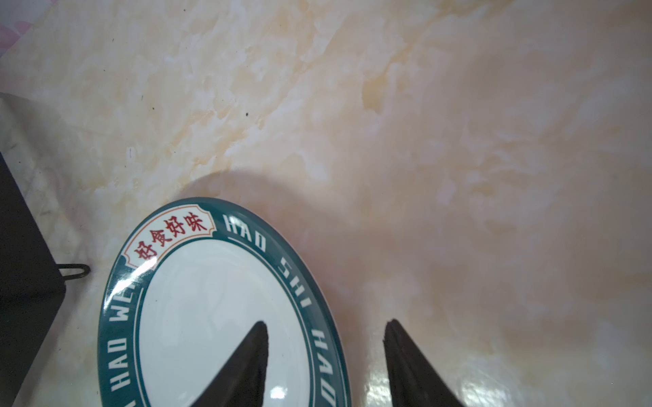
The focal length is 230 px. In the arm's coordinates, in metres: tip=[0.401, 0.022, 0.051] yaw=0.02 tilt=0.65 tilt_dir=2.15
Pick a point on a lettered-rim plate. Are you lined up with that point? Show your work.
Lettered-rim plate: pixel (193, 219)
Where the gripper would land if lowered vertically: (347, 303)
Offset right in the picture ≈ -0.103 m
Offset up in the picture ≈ 0.046 m
Picture right, in the arm's axes = (cos(yaw), sin(yaw)) = (cos(0.02), sin(0.02)) = (1.000, 0.020)
Picture up, in the arm's axes = (-sin(yaw), cos(yaw)) = (-0.020, 1.000)
Move = offset right × picture right + offset up × picture up = -0.103 × (1.000, 0.020) + 0.046 × (-0.020, 1.000) = (-0.104, 0.044) m
Goal = tip + move = (0.401, 0.022) + (-0.104, 0.044) = (0.297, 0.066) m
Length of the move = √((-0.104)² + 0.044²) = 0.113 m
Lined up (within 0.02 m)? 0.113 ≥ 0.02, so no
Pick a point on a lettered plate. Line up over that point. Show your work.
Lettered plate: pixel (207, 273)
Where the gripper would land if lowered vertically: (347, 303)
Offset right in the picture ≈ -0.106 m
Offset up in the picture ≈ 0.009 m
Picture right, in the arm's axes = (cos(yaw), sin(yaw)) = (cos(0.02), sin(0.02)) = (1.000, 0.020)
Picture up, in the arm's axes = (-sin(yaw), cos(yaw)) = (-0.020, 1.000)
Move = offset right × picture right + offset up × picture up = -0.106 × (1.000, 0.020) + 0.009 × (-0.020, 1.000) = (-0.106, 0.007) m
Goal = tip + move = (0.401, 0.022) + (-0.106, 0.007) = (0.295, 0.029) m
Length of the move = √((-0.106)² + 0.007²) = 0.106 m
Lined up to begin with (within 0.02 m)? 0.106 ≥ 0.02, so no
